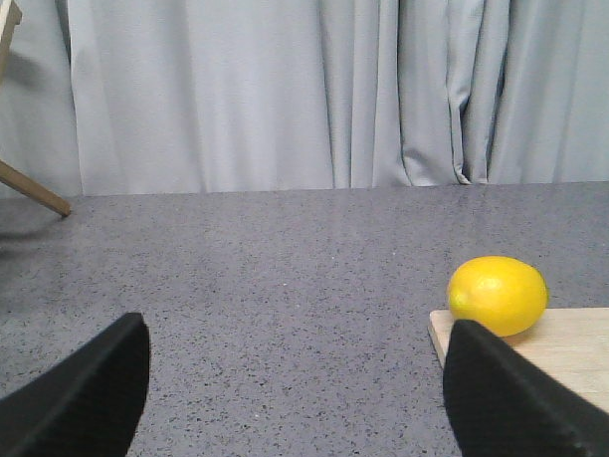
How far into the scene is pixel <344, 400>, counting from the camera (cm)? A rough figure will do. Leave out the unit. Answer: 38
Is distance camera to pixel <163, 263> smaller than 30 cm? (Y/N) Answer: N
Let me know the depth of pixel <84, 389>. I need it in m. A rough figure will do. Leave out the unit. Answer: 0.08
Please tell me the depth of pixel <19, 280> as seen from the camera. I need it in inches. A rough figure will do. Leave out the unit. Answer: 21
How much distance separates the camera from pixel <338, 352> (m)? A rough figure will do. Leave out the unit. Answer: 0.43
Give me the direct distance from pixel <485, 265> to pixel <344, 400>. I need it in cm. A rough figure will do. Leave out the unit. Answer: 15
